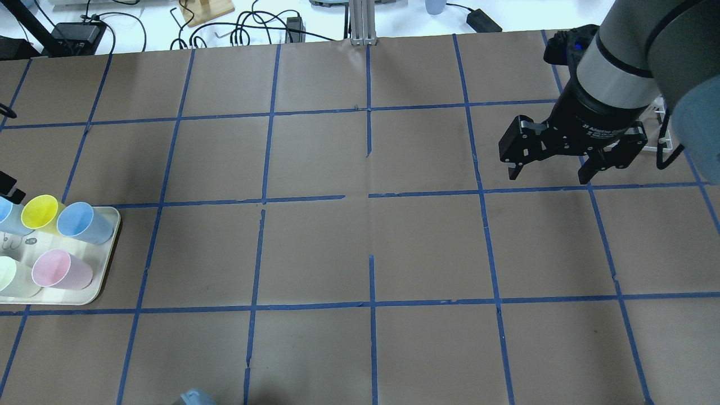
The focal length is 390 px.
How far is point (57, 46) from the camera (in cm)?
121.6
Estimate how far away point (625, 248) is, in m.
0.80
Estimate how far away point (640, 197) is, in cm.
84.7
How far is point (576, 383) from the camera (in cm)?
71.2
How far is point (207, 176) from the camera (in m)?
0.93
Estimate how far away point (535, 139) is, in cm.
47.8
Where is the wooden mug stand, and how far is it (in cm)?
(202, 10), 125.9 cm
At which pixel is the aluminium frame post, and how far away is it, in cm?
(363, 12), 97.4 cm
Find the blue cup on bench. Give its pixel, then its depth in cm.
(434, 7), 119.0 cm
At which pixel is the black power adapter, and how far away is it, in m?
(68, 39), 1.226 m
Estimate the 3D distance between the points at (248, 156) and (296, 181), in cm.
14.2
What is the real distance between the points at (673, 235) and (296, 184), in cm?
80.5
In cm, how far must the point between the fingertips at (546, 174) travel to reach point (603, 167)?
6.7
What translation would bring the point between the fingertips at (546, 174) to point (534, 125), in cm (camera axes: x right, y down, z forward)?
-5.4, -4.9, -8.5
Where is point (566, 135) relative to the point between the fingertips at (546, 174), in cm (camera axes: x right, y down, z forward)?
-3.4, -3.3, -11.6
